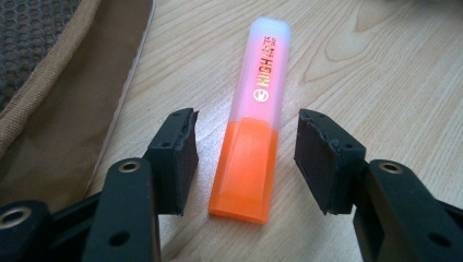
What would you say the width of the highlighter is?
approximately 22mm
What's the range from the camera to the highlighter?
approximately 91mm
